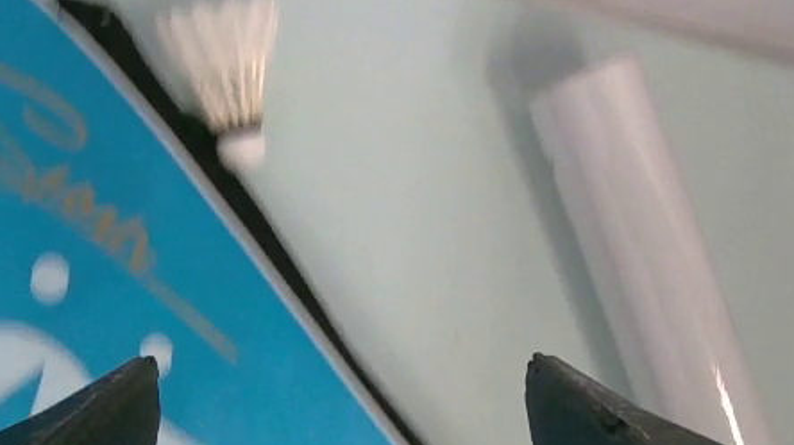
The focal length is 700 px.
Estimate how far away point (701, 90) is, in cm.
44.6
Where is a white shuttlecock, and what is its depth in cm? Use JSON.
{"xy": [222, 43], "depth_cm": 34.6}
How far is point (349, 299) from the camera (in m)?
0.394
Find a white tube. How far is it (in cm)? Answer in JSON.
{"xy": [603, 142], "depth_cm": 36.9}
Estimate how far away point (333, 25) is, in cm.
39.7
